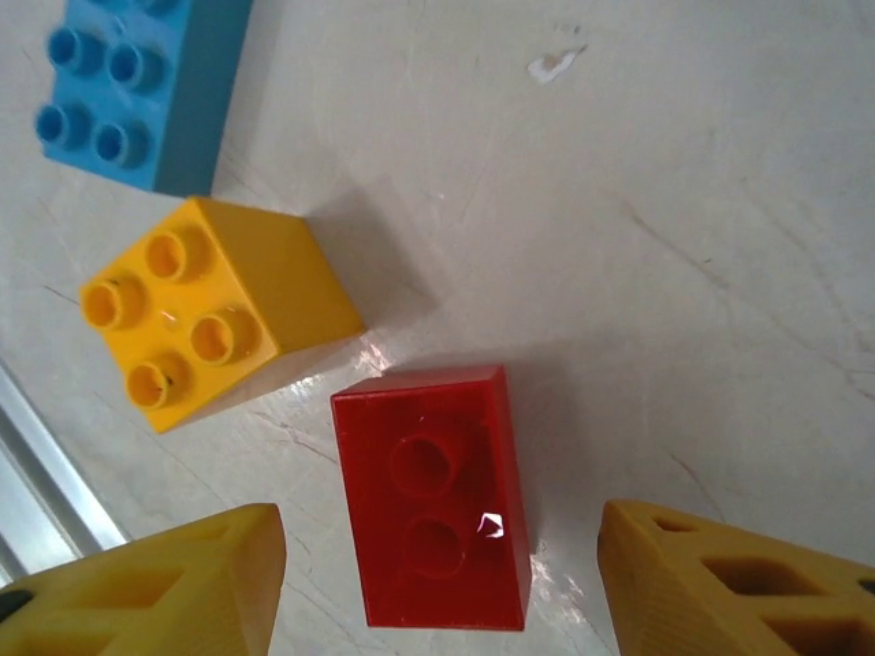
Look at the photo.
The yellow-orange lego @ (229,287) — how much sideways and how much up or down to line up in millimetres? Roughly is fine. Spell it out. thirty-six millimetres left and thirty-nine millimetres up
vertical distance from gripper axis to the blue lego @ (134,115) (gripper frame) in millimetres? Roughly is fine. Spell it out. sixty-three millimetres up
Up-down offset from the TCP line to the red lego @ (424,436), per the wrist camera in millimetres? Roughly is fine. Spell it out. nine millimetres up
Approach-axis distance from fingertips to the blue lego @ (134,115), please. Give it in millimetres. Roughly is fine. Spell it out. fifty-five millimetres
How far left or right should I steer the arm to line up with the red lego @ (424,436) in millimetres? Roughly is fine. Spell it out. three millimetres left
